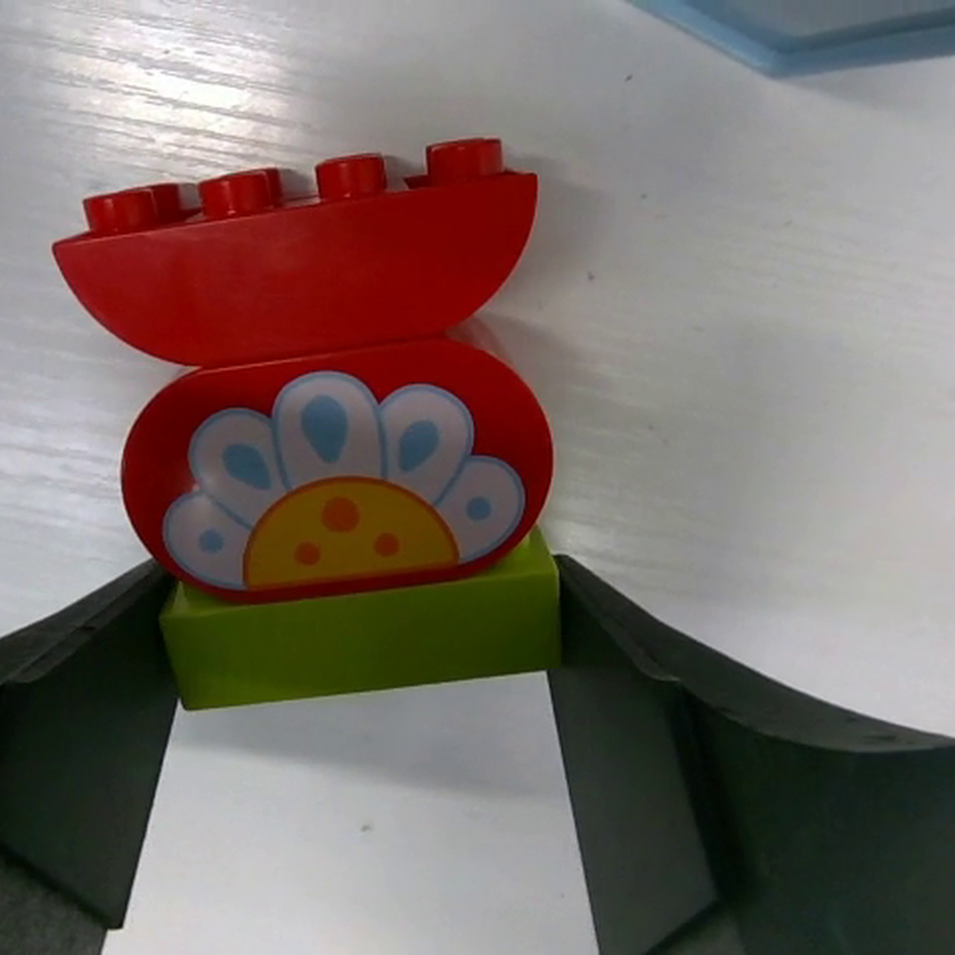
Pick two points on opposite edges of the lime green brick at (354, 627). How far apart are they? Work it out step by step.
True span ~ 6.2 cm
Edges: (170, 654), (558, 598)
Span in the image = sqrt((558 - 170)**2 + (654 - 598)**2) = 392 px
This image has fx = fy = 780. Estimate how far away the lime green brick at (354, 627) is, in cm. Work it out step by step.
Distance = focal length * true span / span in the image = 780 * 6.2 / 392 = 12.3 cm
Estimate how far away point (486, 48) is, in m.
0.121
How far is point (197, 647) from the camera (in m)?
0.123
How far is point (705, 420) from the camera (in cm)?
14.6
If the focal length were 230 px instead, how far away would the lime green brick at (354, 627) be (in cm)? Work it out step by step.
Distance = focal length * true span / span in the image = 230 * 6.2 / 392 = 3.6 cm
